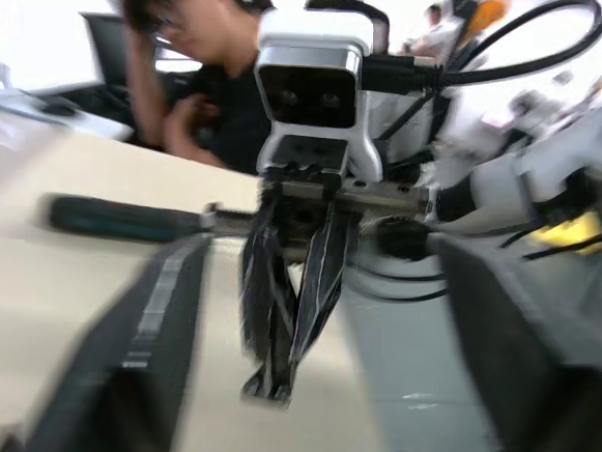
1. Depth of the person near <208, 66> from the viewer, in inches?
36.0 inches.
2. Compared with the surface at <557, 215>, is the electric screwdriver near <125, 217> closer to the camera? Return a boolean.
False
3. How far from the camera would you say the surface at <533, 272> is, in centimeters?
7.5 centimeters.
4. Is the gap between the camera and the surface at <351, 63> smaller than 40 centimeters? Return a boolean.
True
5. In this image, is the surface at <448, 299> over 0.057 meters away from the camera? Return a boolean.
True
